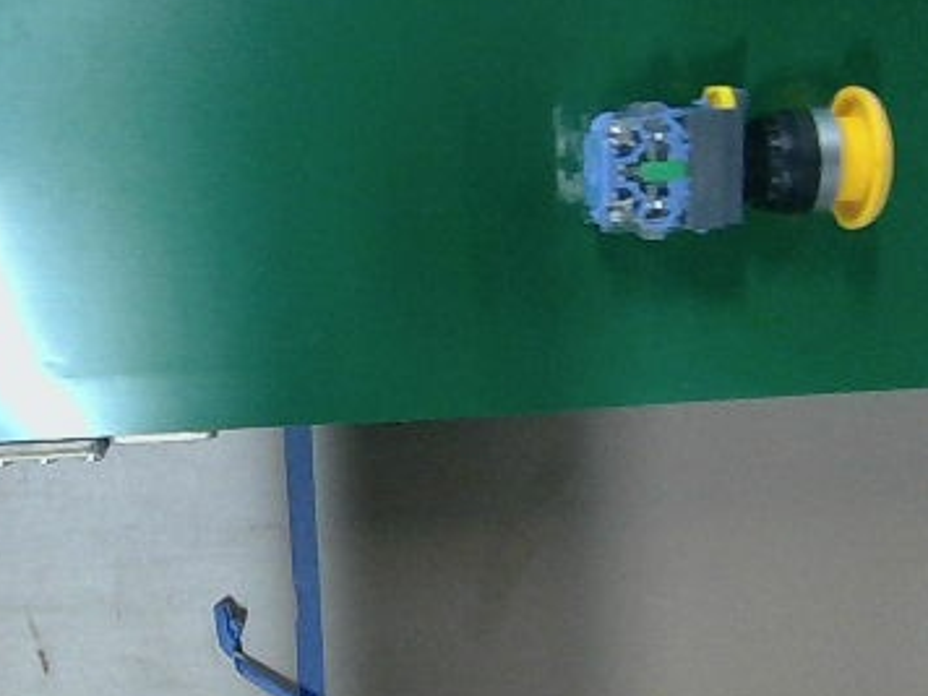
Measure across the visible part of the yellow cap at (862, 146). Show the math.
Physical size ~ 3.8 cm
Opposite edges: (862, 87), (862, 228)
Size in pixels = 228 - 87 = 141 px
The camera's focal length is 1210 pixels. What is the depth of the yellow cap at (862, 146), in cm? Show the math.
Depth = focal length * physical size / size in pixels = 1210 * 3.8 / 141 = 32.6 cm
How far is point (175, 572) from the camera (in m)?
0.454
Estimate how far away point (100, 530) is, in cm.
45.1
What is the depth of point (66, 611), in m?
0.457
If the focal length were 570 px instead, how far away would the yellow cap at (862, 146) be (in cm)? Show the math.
Depth = focal length * physical size / size in pixels = 570 * 3.8 / 141 = 15.4 cm
